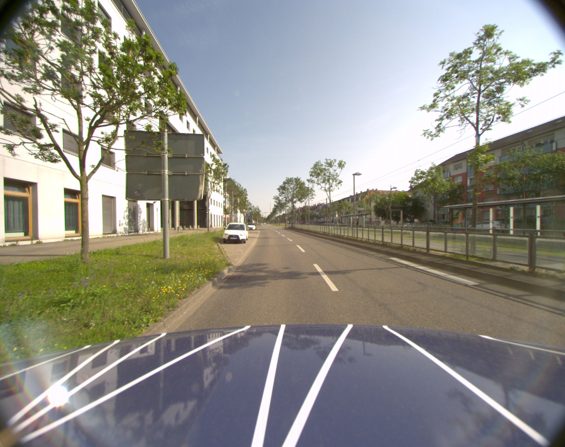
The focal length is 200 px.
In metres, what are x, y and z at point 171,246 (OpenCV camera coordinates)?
(-6.26, 1.13, 11.03)

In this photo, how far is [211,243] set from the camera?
14096mm

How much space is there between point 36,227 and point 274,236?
17.2 meters

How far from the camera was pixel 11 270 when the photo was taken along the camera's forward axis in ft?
16.3

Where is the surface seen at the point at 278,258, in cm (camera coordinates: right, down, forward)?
(-23, 150, 910)

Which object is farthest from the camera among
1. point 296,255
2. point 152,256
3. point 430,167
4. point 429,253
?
point 430,167

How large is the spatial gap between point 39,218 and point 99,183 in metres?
4.55

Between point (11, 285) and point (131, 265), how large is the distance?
2.39 metres

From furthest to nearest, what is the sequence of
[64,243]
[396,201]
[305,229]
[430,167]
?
1. [396,201]
2. [305,229]
3. [430,167]
4. [64,243]

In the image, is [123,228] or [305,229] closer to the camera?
[123,228]

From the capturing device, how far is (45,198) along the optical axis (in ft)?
34.8

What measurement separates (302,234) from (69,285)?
21442 millimetres

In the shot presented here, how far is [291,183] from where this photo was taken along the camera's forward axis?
43.5 m

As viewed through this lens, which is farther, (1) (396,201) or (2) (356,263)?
(1) (396,201)

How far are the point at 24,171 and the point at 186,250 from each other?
871 centimetres

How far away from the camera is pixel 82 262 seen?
5514mm

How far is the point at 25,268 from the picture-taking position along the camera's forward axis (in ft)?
17.9

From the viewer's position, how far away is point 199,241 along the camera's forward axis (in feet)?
45.9

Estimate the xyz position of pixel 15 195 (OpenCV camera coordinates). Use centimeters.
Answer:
(-1302, -147, 962)

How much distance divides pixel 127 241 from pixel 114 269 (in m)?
9.76

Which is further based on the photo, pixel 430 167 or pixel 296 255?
pixel 430 167

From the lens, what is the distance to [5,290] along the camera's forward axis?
13.0 ft

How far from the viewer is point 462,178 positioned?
41.8m
